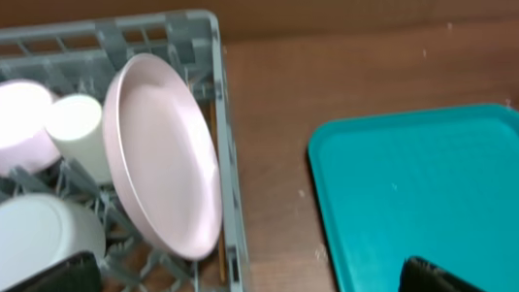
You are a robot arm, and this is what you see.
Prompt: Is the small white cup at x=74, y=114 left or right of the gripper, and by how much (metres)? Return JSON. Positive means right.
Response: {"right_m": -0.178}

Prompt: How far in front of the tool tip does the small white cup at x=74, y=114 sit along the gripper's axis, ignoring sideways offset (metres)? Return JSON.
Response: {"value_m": 0.230}

